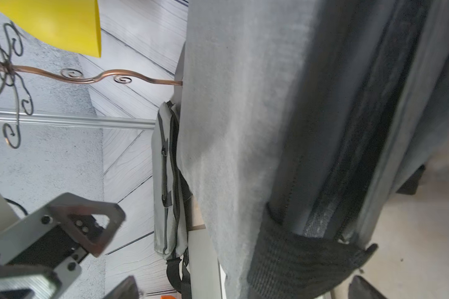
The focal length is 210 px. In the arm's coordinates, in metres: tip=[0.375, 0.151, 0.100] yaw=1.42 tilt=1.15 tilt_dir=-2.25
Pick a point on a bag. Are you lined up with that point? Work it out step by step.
Bag: pixel (171, 188)
Where the gripper would land, going straight down: (363, 243)
Offset right in the image: about -0.423 m
Offset up in the image: about -0.015 m (measured parallel to the ground, though from here the point appears above the landing spot)
Image right, in the arm's axes = (cos(yaw), sin(yaw)) = (cos(1.42), sin(1.42)) = (0.150, 0.989)
Image up, in the arm's axes = (-sin(yaw), cos(yaw)) = (-0.989, 0.150)
Move = offset right * image right + offset up * image up = -0.423 * (0.150, 0.989) + (-0.015) * (-0.989, 0.150) = (-0.049, -0.421) m
New position = tip + move = (0.375, 0.151) + (-0.049, -0.421) = (0.326, -0.270) m
Length of the move = sqrt((-0.049)^2 + (-0.421)^2) = 0.424 m
Lined up (within 0.02 m)? 0.424 >= 0.02, so no
